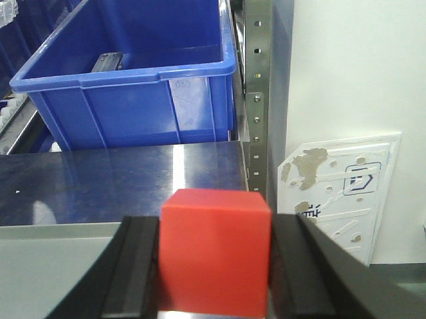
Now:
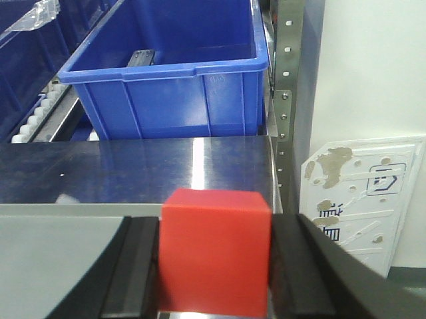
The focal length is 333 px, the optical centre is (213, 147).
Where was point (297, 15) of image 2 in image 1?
[266, 16]
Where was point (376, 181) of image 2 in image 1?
[352, 180]
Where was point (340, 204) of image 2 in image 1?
[318, 205]
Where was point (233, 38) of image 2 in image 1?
[205, 40]
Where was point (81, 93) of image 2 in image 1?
[37, 102]
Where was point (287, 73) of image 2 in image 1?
[258, 75]
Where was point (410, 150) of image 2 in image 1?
[384, 149]
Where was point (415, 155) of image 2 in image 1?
[389, 153]
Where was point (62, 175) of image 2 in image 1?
[17, 191]
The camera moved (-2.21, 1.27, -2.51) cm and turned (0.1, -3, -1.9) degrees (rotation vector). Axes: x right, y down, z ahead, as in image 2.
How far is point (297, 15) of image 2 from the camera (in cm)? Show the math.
Match in image 1: (266, 16)
Lens distortion: small
Corrected for the turn = (266, 16) rotated by (-0.1, 3, 1.9) degrees = (288, 17)
Disparity in x = 288 - 297 = -9 px, too small to triangulate
Depth ≈ 61.7 cm
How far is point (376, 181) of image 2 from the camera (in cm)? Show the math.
Match in image 1: (352, 180)
Lens distortion: small
Corrected for the turn = (352, 180) rotated by (-0.1, 3, 1.9) degrees = (372, 186)
Disparity in y = 186 - 181 = 5 px, too small to triangulate
Depth ≈ 90.5 cm
